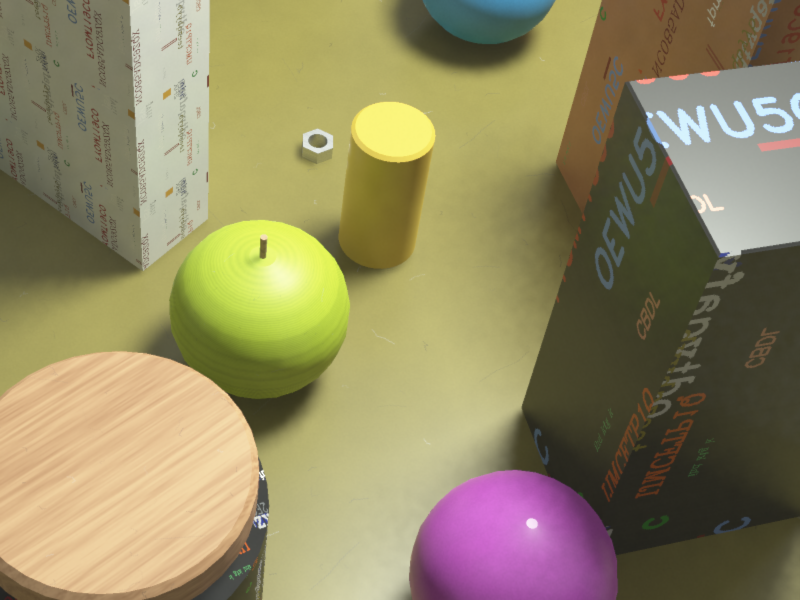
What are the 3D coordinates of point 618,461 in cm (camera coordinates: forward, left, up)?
(45.0, -7.0, -5.2)

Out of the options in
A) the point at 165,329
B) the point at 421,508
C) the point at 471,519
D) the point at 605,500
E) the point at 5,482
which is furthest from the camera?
the point at 165,329

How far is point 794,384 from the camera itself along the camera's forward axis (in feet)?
1.420

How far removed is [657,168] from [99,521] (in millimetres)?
178

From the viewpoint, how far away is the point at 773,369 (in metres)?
0.421

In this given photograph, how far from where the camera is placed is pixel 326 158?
602 millimetres

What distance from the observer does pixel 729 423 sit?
1.449 feet

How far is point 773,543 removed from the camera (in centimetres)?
51.0

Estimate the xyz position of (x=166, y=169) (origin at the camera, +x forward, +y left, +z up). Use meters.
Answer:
(0.525, 0.087, 0.049)

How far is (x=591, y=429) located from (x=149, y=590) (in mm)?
173

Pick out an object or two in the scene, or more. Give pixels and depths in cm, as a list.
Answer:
- cylinder (385, 184): 52.8 cm

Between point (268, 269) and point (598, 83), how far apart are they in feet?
0.541

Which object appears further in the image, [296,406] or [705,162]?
[296,406]

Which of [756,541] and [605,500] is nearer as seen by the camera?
[605,500]

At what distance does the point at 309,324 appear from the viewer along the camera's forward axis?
487 millimetres

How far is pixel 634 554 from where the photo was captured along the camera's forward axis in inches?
19.70

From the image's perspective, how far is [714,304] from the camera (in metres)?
0.383

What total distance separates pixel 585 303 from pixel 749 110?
8.8 centimetres
